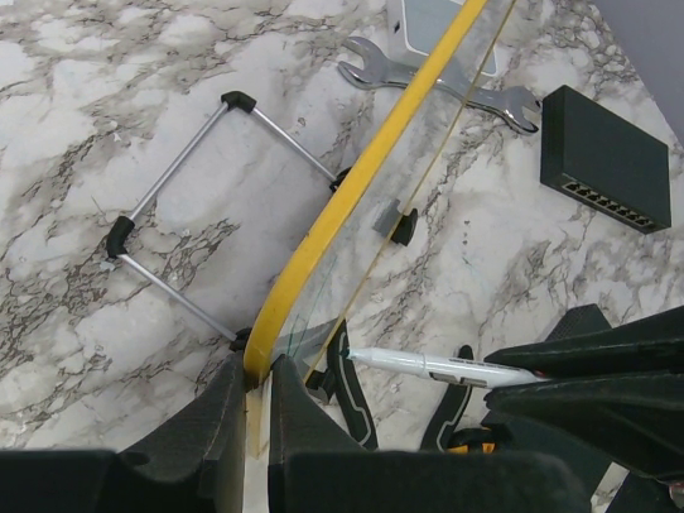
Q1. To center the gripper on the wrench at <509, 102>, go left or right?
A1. right

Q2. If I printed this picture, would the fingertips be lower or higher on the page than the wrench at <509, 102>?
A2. lower

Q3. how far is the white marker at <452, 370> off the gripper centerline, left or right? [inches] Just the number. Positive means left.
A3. -2.8

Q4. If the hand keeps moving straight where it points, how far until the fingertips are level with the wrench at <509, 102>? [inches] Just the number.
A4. 14.4

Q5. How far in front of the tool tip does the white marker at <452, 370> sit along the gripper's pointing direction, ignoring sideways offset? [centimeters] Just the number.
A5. 2.0

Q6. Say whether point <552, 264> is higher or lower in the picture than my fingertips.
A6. higher

